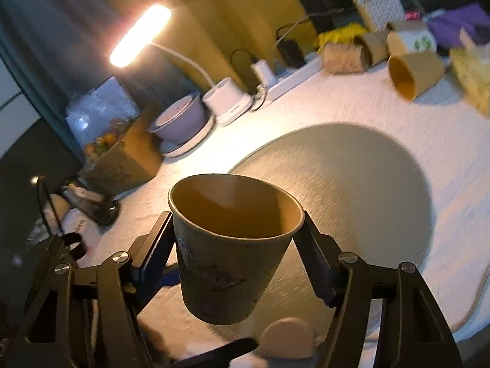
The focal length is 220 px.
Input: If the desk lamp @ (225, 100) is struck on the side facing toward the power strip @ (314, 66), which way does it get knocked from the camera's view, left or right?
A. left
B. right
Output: A
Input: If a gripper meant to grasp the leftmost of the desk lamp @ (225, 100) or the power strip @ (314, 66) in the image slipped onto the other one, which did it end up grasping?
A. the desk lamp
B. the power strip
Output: B
